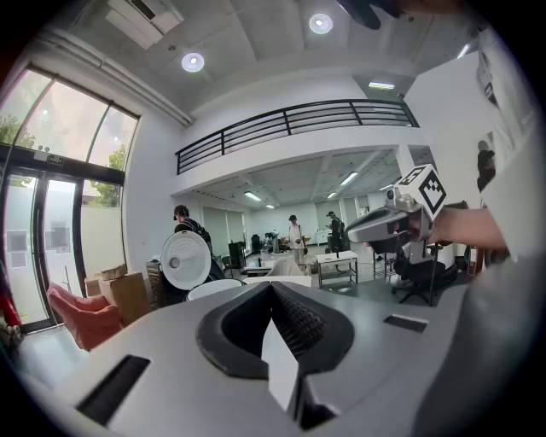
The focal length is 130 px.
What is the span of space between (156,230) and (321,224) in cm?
537.6

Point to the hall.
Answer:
(295,234)

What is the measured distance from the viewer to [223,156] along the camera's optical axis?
97.68 inches

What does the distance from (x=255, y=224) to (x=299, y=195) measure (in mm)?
2245

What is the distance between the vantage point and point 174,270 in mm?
444

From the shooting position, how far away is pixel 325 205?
502.3 cm

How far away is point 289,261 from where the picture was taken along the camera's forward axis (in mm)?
1511

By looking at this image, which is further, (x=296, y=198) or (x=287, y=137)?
(x=296, y=198)

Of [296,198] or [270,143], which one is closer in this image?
[270,143]

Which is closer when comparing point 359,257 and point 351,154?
point 351,154

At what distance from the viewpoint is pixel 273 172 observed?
3312mm

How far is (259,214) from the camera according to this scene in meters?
5.540

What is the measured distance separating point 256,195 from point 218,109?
286.0cm

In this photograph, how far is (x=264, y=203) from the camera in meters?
5.155

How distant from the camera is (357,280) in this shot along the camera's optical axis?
191.3 cm

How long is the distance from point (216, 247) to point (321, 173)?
412.1 cm

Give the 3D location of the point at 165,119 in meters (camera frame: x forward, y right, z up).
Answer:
(2.511, -2.982, 2.888)

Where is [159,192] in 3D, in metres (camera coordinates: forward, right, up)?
(2.511, -2.640, 0.652)
